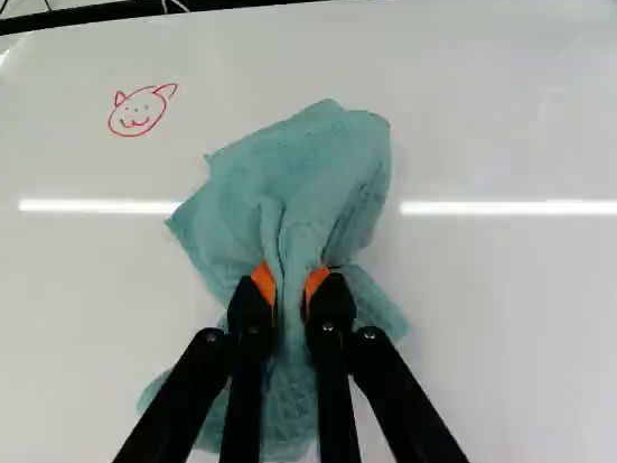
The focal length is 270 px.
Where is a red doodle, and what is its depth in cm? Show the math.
Location: (139, 111)
Opposite edges: (108, 117), (167, 107)
Size in pixels = sqrt((167 - 108)^2 + (117 - 107)^2) = 60 px
Actual size: about 6.4 cm
Depth = focal length * actual size / size in pixels = 270 * 6.4 / 60 = 28.8 cm
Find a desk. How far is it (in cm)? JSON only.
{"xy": [503, 323], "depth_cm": 18.7}
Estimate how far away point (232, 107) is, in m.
0.272
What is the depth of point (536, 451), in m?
0.161
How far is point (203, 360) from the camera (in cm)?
11.2
